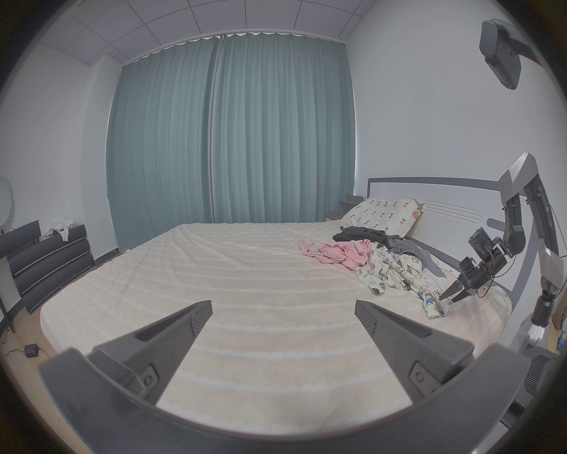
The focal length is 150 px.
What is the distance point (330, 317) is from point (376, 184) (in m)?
1.400

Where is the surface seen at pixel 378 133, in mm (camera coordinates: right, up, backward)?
(929, 907, -1193)

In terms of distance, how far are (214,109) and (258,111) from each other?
0.493 m

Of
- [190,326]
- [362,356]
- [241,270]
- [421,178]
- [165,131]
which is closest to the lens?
[190,326]

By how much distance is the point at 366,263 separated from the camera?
59.6 cm

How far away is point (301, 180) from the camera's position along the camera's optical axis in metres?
1.670

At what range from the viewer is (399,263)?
53.9 cm

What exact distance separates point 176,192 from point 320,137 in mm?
1761

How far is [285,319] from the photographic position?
0.380 metres

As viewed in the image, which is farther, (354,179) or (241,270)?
(354,179)

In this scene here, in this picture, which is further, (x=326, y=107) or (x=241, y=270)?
(x=326, y=107)

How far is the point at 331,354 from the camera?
0.269m

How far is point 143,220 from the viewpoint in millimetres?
1518

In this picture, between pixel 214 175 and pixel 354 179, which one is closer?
pixel 214 175

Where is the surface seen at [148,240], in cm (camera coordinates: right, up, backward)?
(-172.6, -17.7, -157.0)

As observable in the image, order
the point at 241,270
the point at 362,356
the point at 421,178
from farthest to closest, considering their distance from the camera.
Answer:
the point at 421,178 → the point at 241,270 → the point at 362,356

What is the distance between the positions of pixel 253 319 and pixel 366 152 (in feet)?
5.931

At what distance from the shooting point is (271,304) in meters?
0.437

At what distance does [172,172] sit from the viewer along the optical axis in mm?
1442

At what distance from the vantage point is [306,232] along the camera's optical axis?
45.02 inches

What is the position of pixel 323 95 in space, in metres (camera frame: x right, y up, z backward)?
(0.485, 1.574, -1.449)

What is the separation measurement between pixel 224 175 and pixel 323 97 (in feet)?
4.914

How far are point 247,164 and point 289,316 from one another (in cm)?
152.3
